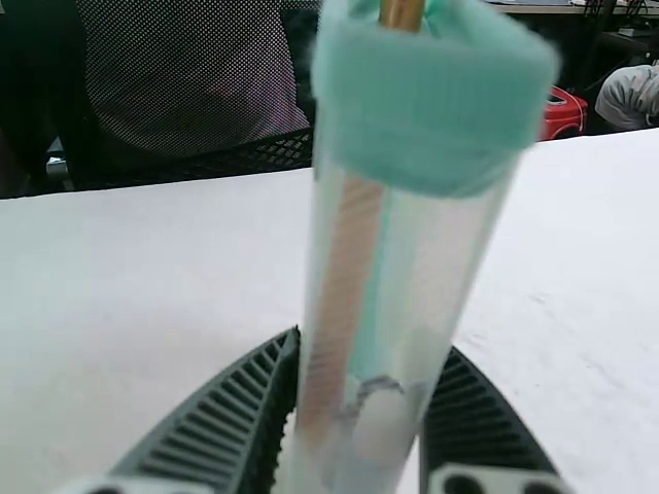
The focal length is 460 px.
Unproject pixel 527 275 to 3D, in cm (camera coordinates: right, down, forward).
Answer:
(14.5, 1.6, 34.1)

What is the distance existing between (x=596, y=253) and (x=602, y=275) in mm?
27

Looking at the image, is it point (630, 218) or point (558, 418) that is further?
point (630, 218)

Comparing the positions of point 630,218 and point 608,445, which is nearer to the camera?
point 608,445

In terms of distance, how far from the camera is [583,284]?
0.33 meters

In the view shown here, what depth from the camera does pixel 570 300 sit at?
31.9 cm

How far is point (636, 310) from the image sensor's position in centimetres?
31.0

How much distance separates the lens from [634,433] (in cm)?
24.0

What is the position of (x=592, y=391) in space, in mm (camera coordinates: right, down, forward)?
(147, 77, 261)

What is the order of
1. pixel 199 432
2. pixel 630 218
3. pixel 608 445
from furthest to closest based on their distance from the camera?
pixel 630 218
pixel 608 445
pixel 199 432

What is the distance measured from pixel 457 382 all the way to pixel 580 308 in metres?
0.25

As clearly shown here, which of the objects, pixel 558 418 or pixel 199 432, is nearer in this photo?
pixel 199 432

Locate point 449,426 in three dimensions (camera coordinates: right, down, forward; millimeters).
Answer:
(24, 35, 93)

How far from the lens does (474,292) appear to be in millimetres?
322

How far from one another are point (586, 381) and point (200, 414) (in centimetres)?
24.7

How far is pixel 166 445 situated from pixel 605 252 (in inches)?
14.51

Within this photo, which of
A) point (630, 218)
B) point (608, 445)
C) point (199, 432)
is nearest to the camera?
point (199, 432)

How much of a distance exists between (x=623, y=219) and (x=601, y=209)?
0.064 ft

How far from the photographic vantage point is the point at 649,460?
228mm

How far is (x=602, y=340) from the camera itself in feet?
0.95

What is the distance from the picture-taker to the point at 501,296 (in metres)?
0.32

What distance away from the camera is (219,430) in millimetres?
90

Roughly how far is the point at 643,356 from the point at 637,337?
1.6cm
